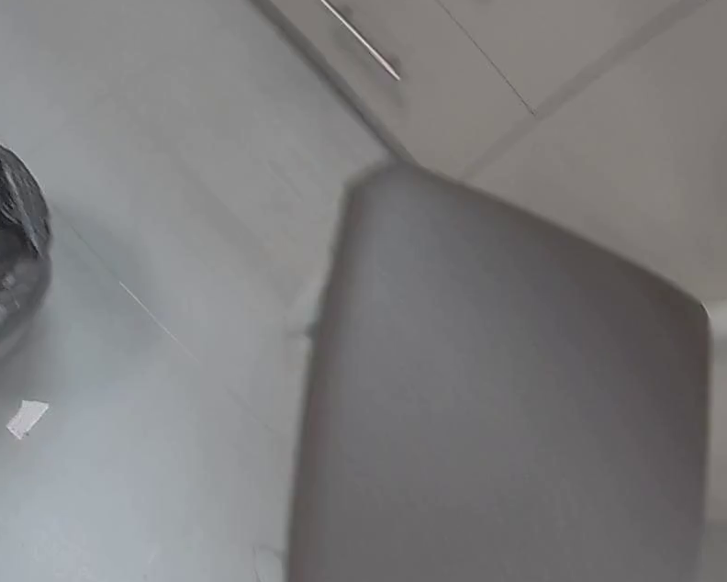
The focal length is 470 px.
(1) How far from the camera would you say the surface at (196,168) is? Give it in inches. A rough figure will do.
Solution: About 29 in from the camera.
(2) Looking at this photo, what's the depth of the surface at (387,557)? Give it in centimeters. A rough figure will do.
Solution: Maybe 24 cm.
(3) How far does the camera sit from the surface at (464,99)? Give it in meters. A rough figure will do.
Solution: The depth is 0.56 m.
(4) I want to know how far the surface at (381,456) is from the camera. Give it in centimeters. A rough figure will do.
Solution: The depth is 25 cm.
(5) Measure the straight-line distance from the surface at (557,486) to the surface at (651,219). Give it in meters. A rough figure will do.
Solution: roughly 0.33 m
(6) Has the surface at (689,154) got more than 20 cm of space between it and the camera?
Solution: yes
